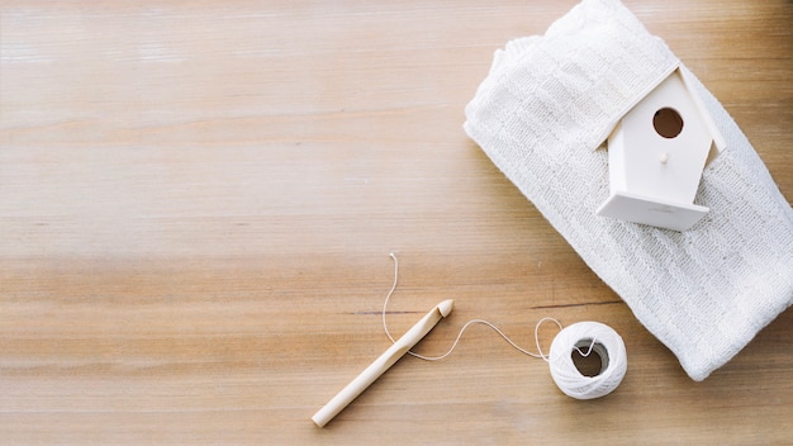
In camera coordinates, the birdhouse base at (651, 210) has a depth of 84 cm.
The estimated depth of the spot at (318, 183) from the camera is 94 cm.
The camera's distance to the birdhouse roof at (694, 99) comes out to 83 cm.
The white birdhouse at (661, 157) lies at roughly 82 cm from the camera.
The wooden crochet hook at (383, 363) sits 90 cm from the camera.
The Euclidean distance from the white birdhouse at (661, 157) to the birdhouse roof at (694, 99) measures 5 cm.
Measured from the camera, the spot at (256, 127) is 95 cm away.
